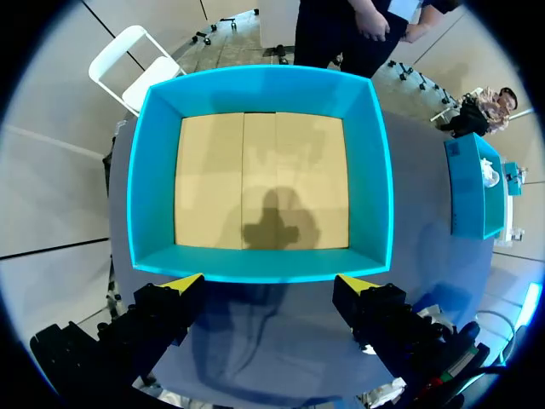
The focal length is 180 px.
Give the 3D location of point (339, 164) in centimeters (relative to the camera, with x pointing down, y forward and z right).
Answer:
(-9.1, 34.0, 13.9)

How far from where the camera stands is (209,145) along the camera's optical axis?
337 millimetres

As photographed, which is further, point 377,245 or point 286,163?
point 286,163

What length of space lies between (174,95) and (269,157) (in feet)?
0.734

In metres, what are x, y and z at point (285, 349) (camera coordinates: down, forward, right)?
(0.346, 0.342, 0.036)

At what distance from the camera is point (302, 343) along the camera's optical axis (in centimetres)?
34.2

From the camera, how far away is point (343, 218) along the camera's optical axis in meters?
0.340

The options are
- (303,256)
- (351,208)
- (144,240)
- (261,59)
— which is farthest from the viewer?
(261,59)

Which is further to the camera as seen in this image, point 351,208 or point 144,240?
point 351,208

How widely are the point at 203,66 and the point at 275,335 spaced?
5.929ft

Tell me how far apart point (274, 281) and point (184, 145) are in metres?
0.321

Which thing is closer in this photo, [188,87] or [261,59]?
[188,87]

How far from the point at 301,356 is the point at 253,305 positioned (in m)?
0.210

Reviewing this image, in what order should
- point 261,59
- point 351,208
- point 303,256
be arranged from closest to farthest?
point 303,256 < point 351,208 < point 261,59

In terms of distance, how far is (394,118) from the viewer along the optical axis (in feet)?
1.140

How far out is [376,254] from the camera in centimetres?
23.1

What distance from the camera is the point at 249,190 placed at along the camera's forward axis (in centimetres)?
34.0

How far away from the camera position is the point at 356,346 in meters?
0.343

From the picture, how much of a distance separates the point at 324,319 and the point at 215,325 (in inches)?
10.01

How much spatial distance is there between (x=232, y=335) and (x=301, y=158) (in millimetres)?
425

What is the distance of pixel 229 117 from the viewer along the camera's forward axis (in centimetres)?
33.7

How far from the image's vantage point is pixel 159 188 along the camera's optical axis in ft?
0.924

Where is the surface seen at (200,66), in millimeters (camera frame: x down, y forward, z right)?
(-1248, 1120, -616)
